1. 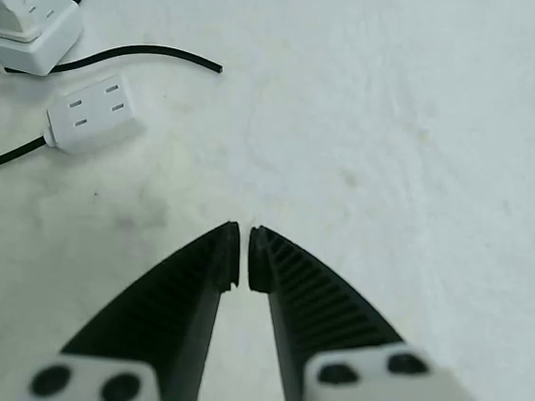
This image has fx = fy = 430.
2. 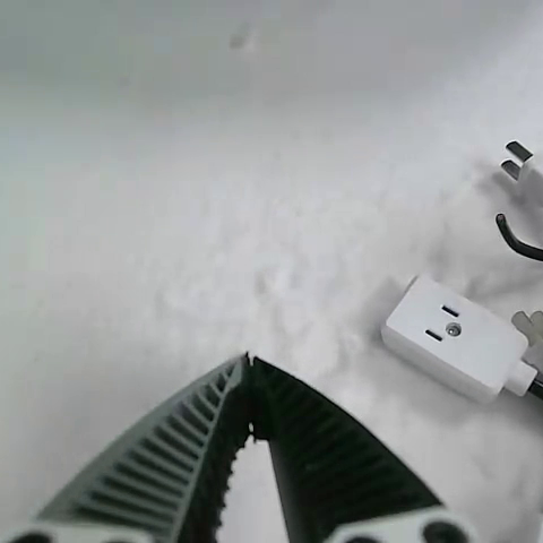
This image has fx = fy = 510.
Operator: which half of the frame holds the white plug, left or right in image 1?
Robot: left
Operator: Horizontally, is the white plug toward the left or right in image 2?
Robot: right
